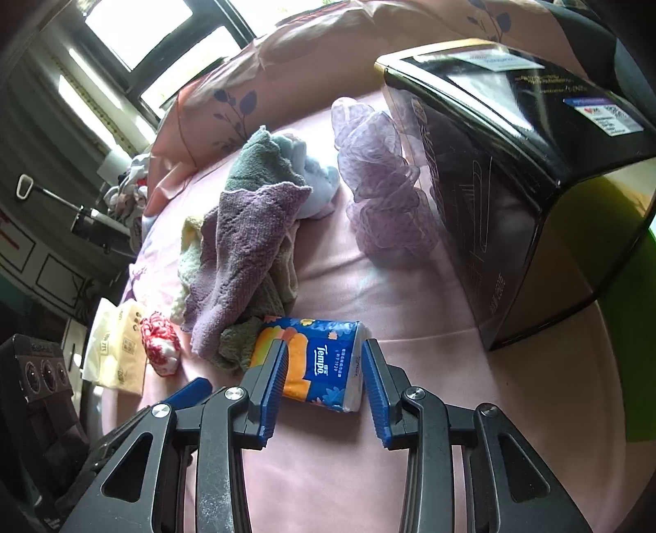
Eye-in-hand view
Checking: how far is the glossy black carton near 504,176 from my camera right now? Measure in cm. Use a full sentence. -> Relative to the camera, the glossy black carton near 504,176 sits at a depth of 4.5 centimeters.
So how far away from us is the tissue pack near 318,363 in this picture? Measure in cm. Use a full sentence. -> The camera sees the tissue pack near 318,363 at a depth of 13.5 centimeters.
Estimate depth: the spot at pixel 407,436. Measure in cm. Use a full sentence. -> In this image, the depth of the spot at pixel 407,436 is roughly 6.4 centimeters.
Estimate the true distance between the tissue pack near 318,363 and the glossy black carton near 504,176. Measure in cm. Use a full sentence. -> A straight line from the tissue pack near 318,363 to the glossy black carton near 504,176 would be 12.3 centimeters long.
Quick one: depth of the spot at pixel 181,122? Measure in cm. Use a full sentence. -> Measured from the camera, the spot at pixel 181,122 is 45.8 centimeters away.
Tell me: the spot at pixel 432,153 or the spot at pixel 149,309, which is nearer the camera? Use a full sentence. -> The spot at pixel 432,153 and the spot at pixel 149,309 differ in depth, and the closer of them is the spot at pixel 432,153.
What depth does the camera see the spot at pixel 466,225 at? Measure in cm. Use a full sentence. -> Relative to the camera, the spot at pixel 466,225 sits at a depth of 9.1 centimeters.
